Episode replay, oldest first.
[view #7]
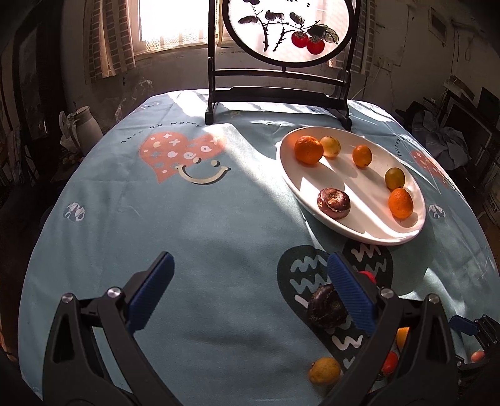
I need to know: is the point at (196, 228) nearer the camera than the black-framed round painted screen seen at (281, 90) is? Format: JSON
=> {"value": true}
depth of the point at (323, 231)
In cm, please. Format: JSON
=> {"value_cm": 21.3}
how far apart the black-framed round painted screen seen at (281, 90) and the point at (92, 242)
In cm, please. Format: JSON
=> {"value_cm": 49.0}
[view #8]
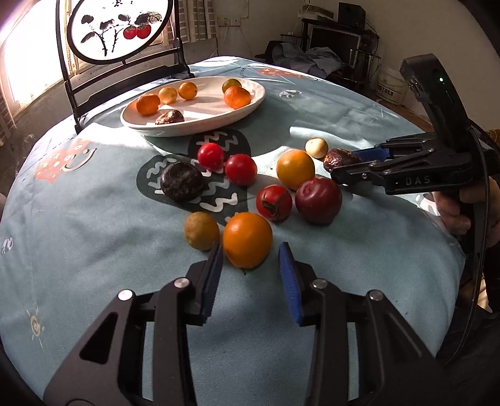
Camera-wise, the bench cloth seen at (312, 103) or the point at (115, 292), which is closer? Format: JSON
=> {"value": "point at (115, 292)"}
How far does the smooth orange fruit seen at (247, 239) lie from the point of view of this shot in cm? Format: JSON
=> {"value_cm": 12.0}
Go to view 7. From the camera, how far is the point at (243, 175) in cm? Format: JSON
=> {"value_cm": 27.5}
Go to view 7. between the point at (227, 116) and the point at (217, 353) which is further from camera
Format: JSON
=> {"value": "point at (227, 116)"}
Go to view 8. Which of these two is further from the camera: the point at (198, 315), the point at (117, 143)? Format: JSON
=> {"value": "point at (117, 143)"}
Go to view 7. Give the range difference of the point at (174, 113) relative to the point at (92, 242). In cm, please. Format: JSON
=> {"value_cm": 24.7}
